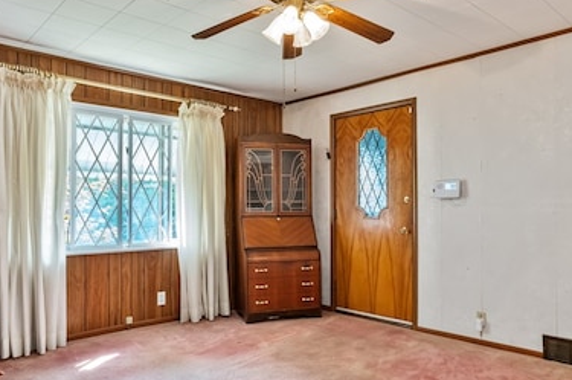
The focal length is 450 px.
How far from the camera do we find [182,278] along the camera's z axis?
171 inches

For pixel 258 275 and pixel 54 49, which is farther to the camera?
pixel 258 275

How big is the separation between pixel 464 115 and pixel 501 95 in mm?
317

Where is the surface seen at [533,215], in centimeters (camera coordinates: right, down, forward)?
(186, 20, 342)

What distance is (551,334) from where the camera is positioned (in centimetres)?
328

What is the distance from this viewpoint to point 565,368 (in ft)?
10.1

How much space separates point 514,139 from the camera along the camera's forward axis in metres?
3.56

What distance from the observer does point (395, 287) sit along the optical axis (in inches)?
168

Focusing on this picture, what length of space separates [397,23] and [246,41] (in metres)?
1.09

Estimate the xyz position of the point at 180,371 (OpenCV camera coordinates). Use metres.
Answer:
(-0.71, 1.24, 3.01)

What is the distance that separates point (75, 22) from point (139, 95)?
1181 mm

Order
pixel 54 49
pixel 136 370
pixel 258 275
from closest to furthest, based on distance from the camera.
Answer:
pixel 136 370 < pixel 54 49 < pixel 258 275

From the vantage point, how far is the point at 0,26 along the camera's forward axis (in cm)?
319

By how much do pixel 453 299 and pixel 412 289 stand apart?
1.31 feet

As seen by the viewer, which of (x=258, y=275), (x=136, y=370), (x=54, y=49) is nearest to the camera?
(x=136, y=370)

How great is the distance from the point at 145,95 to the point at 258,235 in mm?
1711

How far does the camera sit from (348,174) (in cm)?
474

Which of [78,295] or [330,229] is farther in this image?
[330,229]

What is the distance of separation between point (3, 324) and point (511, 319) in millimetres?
3809

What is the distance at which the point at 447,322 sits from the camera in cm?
386

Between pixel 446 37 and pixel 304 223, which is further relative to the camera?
pixel 304 223

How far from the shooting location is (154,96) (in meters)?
4.33

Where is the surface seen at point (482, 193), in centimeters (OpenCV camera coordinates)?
(160, 3, 371)
